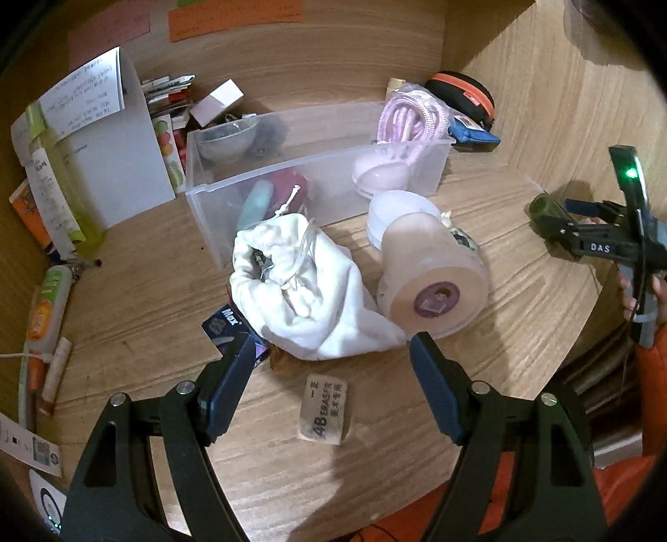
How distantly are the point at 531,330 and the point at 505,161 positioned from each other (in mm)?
375

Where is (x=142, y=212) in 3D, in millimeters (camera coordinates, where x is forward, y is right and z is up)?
(262, -251, 75)

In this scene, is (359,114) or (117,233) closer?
(117,233)

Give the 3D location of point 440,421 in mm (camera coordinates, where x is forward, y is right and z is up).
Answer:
(70, 36, -51)

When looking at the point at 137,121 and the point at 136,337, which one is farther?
the point at 137,121

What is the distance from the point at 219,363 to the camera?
0.269 feet

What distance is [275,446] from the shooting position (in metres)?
0.12

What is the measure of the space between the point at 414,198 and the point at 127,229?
332 mm

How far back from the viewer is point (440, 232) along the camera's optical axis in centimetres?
14.9

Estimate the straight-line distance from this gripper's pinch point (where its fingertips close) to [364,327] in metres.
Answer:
0.02

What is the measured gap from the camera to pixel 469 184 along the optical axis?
303mm

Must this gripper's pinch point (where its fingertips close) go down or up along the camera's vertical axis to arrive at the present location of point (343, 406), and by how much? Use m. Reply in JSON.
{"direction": "down", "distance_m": 0.039}

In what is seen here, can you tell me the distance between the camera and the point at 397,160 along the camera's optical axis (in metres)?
0.21

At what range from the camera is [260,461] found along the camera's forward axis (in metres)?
0.11

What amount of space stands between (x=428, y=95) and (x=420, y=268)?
21.8 centimetres

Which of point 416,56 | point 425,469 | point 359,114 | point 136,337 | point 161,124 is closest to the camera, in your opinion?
point 425,469

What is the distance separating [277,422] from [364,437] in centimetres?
5.1

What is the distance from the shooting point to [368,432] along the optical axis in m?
0.12

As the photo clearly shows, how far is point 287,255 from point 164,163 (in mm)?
238

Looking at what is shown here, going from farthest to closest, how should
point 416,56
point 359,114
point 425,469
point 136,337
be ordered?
point 416,56
point 359,114
point 136,337
point 425,469

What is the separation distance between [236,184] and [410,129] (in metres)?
0.20

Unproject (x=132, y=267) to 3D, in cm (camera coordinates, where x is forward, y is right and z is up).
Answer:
(20.1, -20.3, 0.2)

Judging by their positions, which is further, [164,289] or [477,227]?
[477,227]

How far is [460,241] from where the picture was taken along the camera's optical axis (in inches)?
8.15

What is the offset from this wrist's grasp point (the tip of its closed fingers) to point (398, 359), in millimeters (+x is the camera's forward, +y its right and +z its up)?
(23, 42, -23)

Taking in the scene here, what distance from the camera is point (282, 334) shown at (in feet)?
0.41

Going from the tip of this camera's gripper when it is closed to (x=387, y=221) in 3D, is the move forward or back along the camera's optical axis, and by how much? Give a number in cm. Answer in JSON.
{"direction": "forward", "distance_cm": 6.6}
